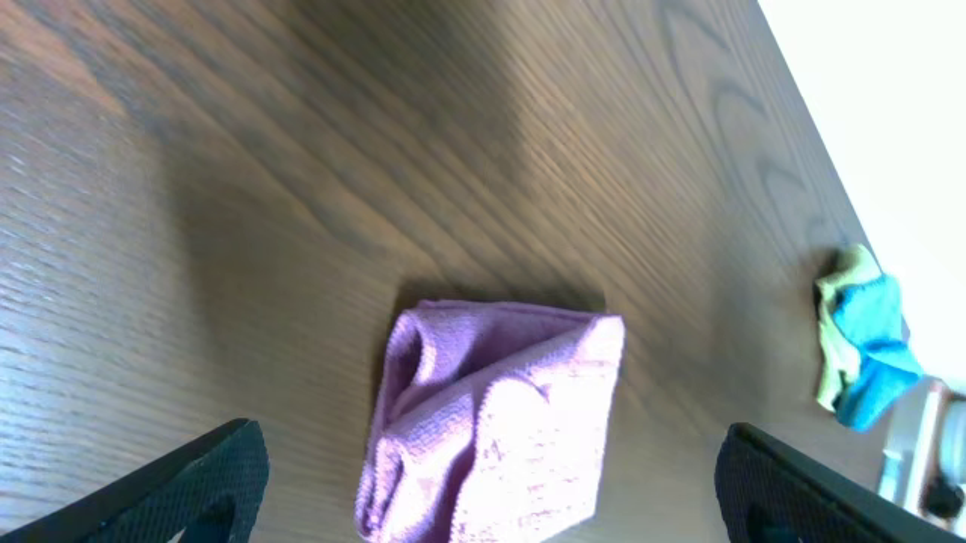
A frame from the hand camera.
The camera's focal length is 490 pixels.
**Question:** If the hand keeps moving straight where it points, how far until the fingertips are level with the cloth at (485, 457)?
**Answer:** In the pointing direction, the distance still to close between the jaws and the cloth at (485, 457) is 7.8 centimetres.

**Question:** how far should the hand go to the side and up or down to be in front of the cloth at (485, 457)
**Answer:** The lateral and vertical move bringing the gripper in line with the cloth at (485, 457) is 0.0 centimetres right and 8.7 centimetres down.

